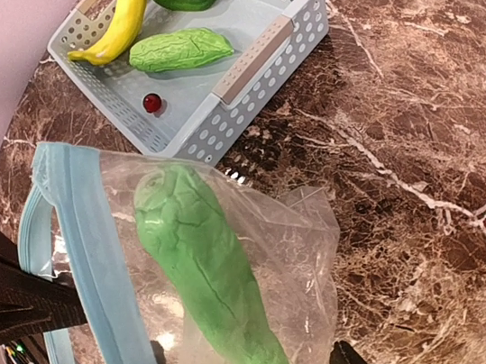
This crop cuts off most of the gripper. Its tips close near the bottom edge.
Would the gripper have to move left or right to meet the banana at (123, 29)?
left
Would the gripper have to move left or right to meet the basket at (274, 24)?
right
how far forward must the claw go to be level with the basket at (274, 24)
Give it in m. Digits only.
0.169
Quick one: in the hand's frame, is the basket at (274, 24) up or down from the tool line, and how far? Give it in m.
0.117 up
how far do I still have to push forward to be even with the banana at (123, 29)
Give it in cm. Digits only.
29.7
